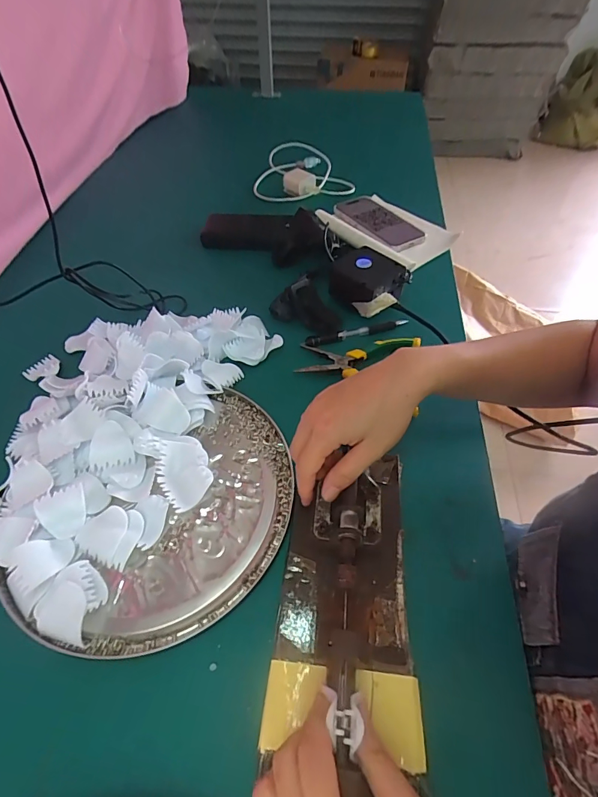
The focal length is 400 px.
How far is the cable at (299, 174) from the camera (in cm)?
81.6
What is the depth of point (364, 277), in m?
0.514
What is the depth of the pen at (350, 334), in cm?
52.5
